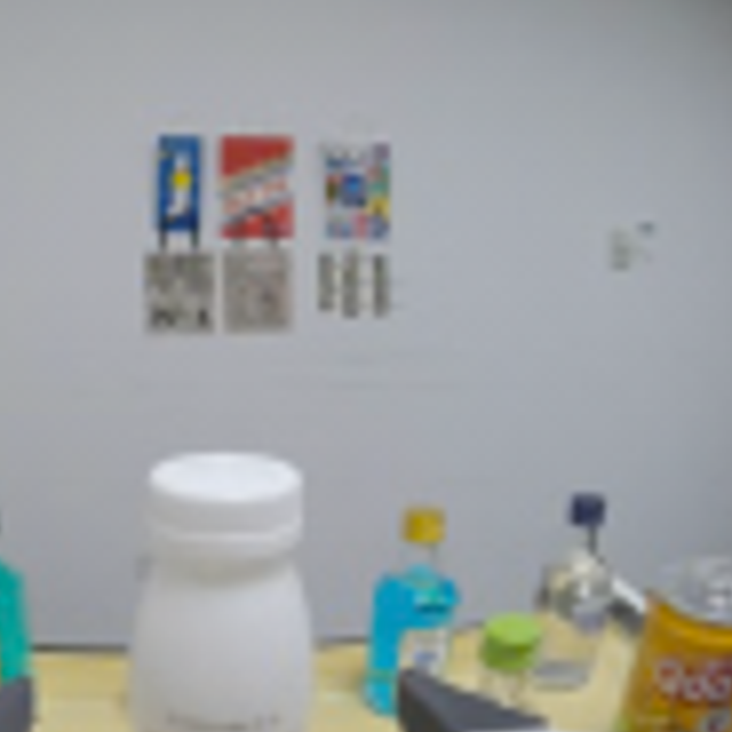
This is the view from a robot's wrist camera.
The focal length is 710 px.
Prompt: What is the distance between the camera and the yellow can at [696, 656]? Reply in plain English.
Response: The yellow can at [696, 656] is at a depth of 20.4cm.

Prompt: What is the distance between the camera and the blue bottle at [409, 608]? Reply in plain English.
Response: The blue bottle at [409, 608] is at a depth of 29.0cm.

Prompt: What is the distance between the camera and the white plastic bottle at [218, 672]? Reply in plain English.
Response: The white plastic bottle at [218, 672] is at a depth of 15.8cm.

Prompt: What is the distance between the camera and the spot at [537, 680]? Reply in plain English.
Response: The spot at [537, 680] is at a depth of 31.7cm.

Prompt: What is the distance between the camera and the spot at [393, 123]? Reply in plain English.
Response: The spot at [393, 123] is at a depth of 202.6cm.

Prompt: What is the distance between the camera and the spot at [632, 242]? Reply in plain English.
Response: The spot at [632, 242] is at a depth of 232.9cm.

